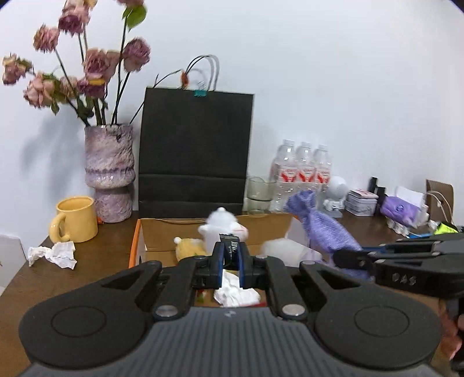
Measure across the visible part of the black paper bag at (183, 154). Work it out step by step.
Actual size: about 24.8 cm
Endpoints: (139, 151), (247, 159)
Size in the image = sqrt((247 - 139)^2 + (159 - 151)^2) = 108 px
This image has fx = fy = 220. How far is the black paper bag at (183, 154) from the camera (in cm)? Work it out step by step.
Depth = focal length * actual size / size in the image = 220 * 24.8 / 108 = 50.5 cm
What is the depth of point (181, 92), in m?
0.441
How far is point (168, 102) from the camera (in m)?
0.438
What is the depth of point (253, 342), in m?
0.046
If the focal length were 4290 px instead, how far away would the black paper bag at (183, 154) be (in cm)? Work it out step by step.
Depth = focal length * actual size / size in the image = 4290 * 24.8 / 108 = 985.1 cm
